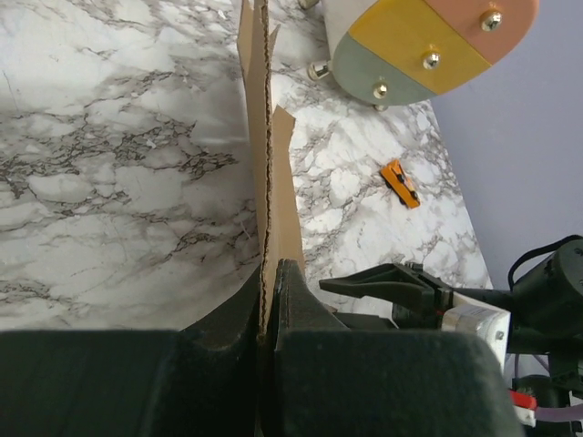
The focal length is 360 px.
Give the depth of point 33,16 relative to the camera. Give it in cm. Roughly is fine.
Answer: Somewhere near 28 centimetres.
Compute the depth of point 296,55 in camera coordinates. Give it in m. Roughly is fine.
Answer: Approximately 0.49 metres.
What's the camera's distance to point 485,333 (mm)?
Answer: The camera is 218 millimetres from point 485,333.
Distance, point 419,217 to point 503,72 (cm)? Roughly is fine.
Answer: Approximately 36 centimetres.
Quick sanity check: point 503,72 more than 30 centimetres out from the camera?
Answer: yes
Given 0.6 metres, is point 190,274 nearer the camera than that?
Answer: yes
